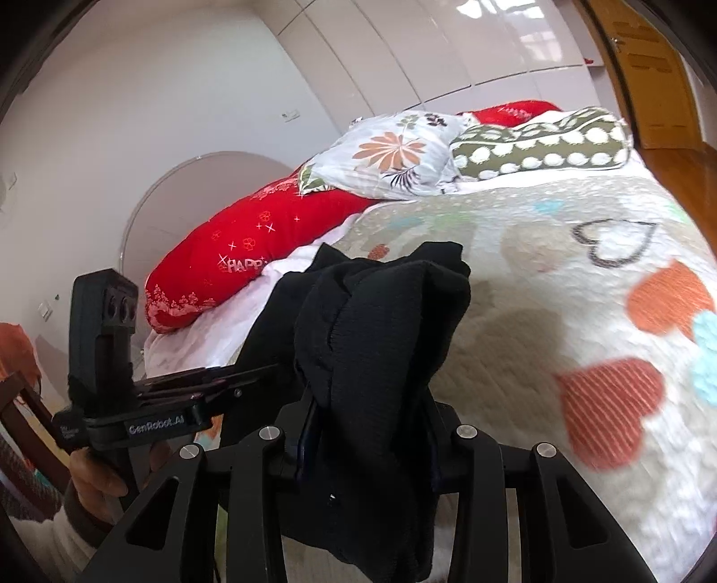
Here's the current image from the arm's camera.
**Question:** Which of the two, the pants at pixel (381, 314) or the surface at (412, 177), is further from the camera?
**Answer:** the surface at (412, 177)

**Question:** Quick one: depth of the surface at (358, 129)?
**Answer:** 0.724 m

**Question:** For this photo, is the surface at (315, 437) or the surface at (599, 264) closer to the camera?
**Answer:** the surface at (315, 437)

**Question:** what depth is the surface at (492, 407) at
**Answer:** 0.188 m

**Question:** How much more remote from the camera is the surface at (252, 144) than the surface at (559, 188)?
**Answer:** 1.258 m

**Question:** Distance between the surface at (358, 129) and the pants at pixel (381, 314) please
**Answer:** 0.831 m

